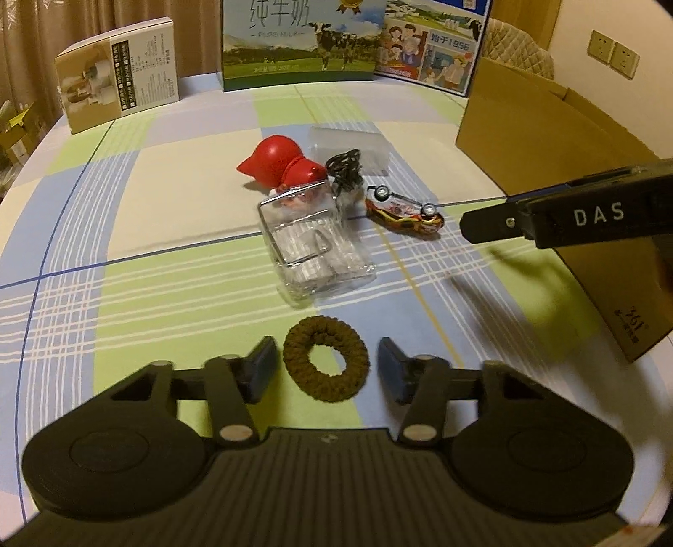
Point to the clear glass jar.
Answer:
[313,248]

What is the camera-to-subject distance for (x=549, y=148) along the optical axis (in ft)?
0.749

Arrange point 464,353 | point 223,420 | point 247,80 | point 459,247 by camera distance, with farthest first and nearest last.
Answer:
point 247,80, point 459,247, point 464,353, point 223,420

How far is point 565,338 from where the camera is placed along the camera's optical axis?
190mm

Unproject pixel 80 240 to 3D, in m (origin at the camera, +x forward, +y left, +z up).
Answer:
(0.205, 0.212, 0.024)

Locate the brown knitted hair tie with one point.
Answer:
[326,357]

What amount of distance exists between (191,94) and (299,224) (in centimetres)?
37.3

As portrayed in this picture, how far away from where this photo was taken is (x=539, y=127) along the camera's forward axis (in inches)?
9.10

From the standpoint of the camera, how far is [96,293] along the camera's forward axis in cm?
17.8

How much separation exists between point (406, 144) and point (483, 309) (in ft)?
0.751

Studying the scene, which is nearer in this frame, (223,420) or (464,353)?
(223,420)

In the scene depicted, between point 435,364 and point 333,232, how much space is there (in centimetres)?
13.4

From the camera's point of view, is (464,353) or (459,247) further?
(459,247)

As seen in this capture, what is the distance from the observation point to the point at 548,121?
218mm

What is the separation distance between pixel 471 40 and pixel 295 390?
0.634m

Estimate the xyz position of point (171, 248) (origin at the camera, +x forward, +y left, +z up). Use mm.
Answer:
(212, 116, 15)

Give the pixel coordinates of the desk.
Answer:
(168, 198)

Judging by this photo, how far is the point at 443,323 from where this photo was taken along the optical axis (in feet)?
0.635

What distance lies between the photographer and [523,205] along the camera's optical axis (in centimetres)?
12.2

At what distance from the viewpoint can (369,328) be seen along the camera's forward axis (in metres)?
0.187
